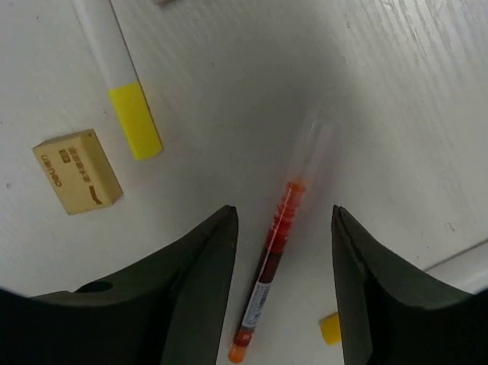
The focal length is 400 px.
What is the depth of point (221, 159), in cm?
17.1
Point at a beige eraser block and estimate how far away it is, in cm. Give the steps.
Pixel: (73, 161)
Edge pixels: (61, 137), (97, 208)
Size in pixels = √((97 − 61)² + (208 − 137)²) = 80 px
Physical size ≈ 3.3 cm
Distance = focal length × physical size / size in pixels = 400 × 3.3 / 80 = 16.5 cm
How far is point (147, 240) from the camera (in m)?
0.189
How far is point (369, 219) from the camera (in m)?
0.181
